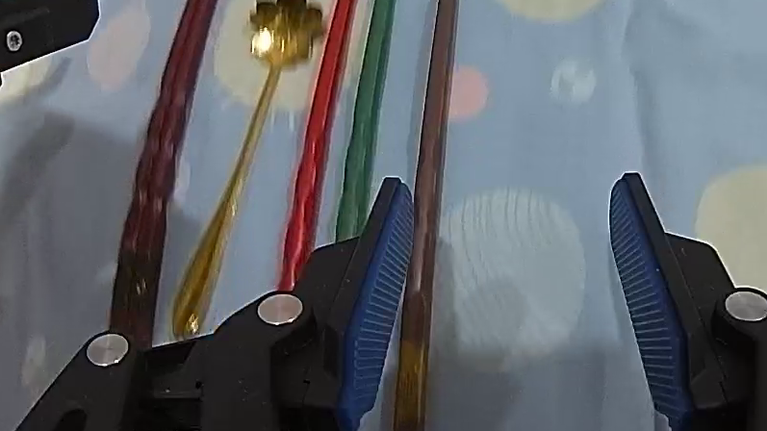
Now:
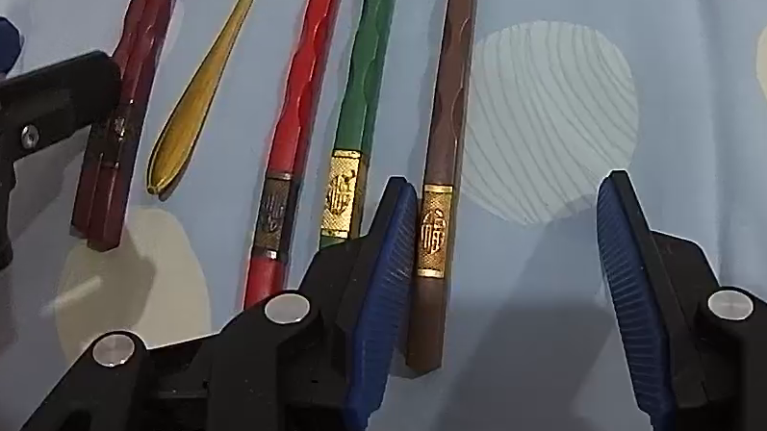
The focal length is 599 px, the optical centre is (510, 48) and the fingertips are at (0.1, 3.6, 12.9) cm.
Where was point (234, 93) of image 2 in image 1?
[237, 262]
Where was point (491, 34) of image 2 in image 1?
[457, 205]
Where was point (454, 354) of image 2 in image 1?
out of view
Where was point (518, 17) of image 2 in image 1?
[481, 187]
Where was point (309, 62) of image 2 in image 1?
[300, 234]
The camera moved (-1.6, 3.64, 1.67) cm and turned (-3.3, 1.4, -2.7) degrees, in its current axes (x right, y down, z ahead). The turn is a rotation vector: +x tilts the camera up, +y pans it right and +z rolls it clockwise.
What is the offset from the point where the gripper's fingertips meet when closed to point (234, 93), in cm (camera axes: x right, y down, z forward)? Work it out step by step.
Match in image 1: (237, 262)
Lens distortion: too large to triangulate
Depth ~ 14.3 cm
Right of the camera ~ -7.2 cm
Down from the camera ~ 1.2 cm
Offset = (right, down, depth) - fingertips = (-7.2, 1.2, 14.3) - (0.1, 3.6, 12.9) = (-7.3, -2.4, 1.4) cm
Would the fingertips close on that exact spot? no
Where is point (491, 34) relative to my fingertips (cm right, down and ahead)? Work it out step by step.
Match in image 1: (457, 205)
Lens distortion: small
Without the rotation = (457, 205) rotated by (3.3, -1.4, 2.7) degrees = (437, 166)
Parallax in y = 166 - 34 = 132 px
Pixels from centre = 166 - 48 = 118 px
Depth = (focal length * move down - pixels from centre * move ahead) / parallax = (599 * 3.64 - 118 * 1.67) / 132 = (2180.36 - 197.06) / 132 = 1983.3 / 132 = 15.0 cm
Right of the camera = (x - centre x) * depth / focal length = (491 - 510) * 15.0 / 599 = -0.5 cm
Down from the camera = (y - centre y) * depth / focal length = (34 - 48) * 15.0 / 599 = -0.4 cm
Offset = (right, down, depth) - fingertips = (-0.5, -0.4, 15.0) - (0.1, 3.6, 12.9) = (-0.6, -4.0, 2.1) cm
Would the fingertips close on that exact spot? no
